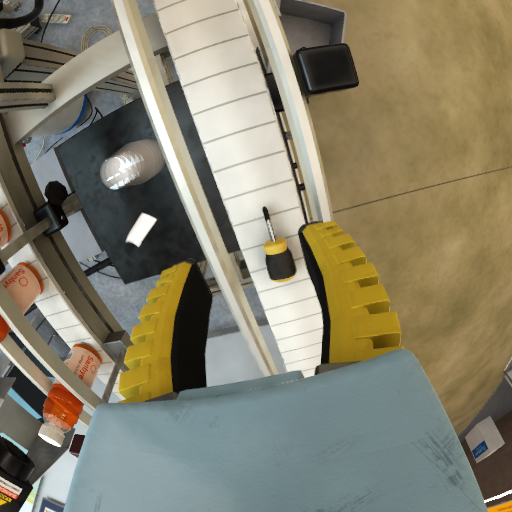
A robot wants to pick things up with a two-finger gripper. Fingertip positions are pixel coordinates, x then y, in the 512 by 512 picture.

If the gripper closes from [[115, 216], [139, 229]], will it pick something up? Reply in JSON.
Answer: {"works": false, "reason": "finger_hits_object"}

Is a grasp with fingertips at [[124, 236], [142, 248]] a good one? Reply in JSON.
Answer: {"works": false, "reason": "off_balance"}

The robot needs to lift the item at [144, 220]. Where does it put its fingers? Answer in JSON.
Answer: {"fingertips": [[130, 215], [154, 237]]}

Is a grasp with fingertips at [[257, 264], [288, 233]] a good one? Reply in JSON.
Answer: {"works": true}

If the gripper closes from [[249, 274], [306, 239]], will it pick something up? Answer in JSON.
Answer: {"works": true}

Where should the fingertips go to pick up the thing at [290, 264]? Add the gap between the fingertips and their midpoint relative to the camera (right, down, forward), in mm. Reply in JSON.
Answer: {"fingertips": [[254, 245], [293, 235]], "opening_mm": 48, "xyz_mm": [22, -18, 315]}

